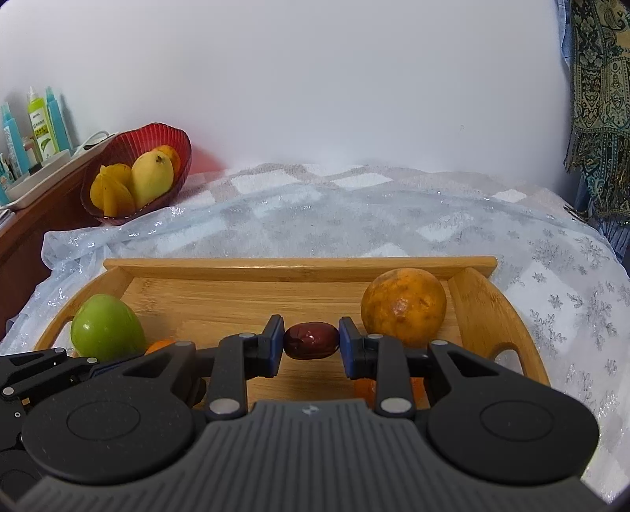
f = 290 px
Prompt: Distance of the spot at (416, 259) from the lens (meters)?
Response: 0.217 m

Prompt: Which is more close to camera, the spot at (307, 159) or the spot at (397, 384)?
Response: The spot at (397, 384)

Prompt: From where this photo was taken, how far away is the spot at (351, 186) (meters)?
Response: 0.410 m

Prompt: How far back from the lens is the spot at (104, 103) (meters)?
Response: 0.483 m

